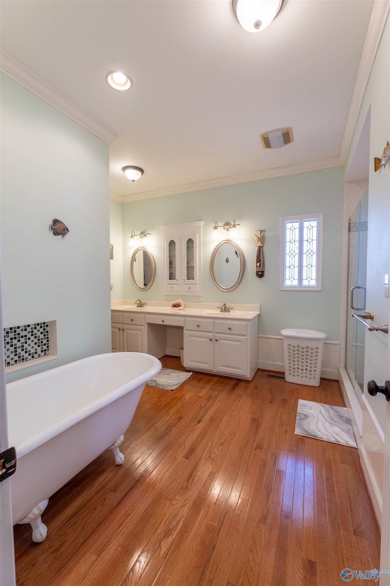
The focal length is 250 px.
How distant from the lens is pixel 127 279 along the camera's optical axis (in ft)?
14.9

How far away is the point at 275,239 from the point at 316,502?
2.79m

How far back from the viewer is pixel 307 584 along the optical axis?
106 cm

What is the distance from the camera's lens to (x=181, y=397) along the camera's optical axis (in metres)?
2.74

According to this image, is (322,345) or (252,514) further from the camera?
(322,345)

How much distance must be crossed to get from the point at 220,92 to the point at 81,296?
81.8 inches

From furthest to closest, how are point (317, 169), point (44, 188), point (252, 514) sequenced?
point (317, 169) > point (44, 188) > point (252, 514)

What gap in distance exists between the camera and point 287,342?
308 centimetres

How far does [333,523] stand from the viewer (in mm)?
1317

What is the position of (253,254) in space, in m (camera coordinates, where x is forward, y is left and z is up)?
(3.54, -0.84, 0.54)

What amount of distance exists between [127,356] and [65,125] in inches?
80.7

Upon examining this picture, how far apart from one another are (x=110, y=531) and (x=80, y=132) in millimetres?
2917

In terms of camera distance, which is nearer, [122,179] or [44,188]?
[44,188]

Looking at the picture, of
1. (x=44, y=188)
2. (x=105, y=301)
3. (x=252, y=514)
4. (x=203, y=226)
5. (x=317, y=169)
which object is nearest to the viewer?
(x=252, y=514)

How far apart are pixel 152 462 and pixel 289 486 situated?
0.92m

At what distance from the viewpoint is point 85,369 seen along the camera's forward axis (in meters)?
2.06

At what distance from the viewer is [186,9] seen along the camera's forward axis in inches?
54.6

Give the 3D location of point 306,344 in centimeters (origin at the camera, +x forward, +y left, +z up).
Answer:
(299, -134, -62)

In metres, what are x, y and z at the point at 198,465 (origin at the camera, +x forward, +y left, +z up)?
(1.73, -0.03, -1.20)

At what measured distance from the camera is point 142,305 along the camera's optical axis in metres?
4.30

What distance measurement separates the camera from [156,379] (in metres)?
3.19

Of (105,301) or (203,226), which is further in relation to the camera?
(203,226)

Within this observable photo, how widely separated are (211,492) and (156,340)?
2578mm
